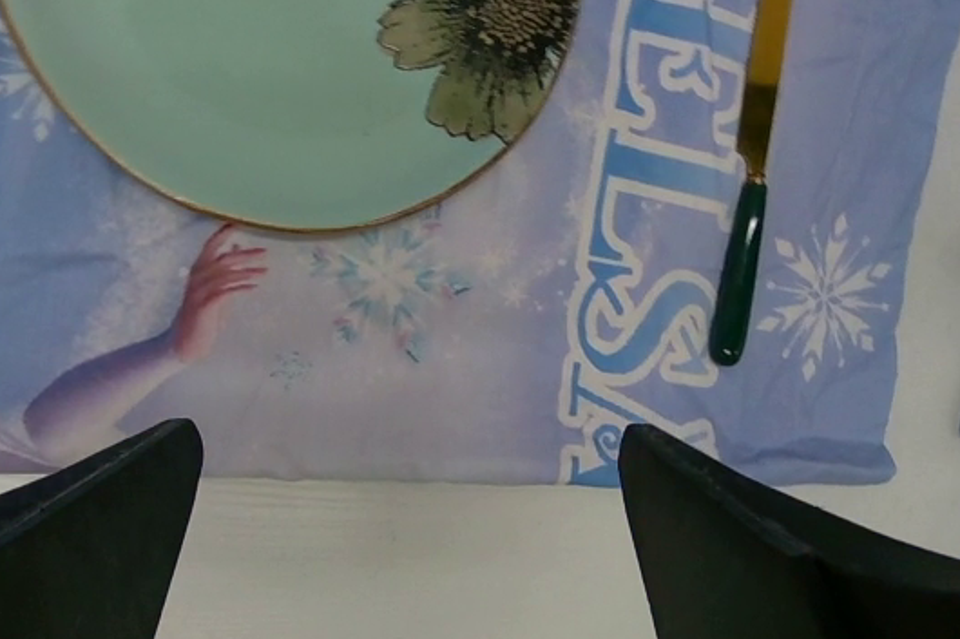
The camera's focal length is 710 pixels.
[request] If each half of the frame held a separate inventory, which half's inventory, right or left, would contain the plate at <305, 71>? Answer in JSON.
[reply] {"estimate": "left"}
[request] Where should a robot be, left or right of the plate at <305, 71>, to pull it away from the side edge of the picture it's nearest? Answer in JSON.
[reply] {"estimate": "right"}
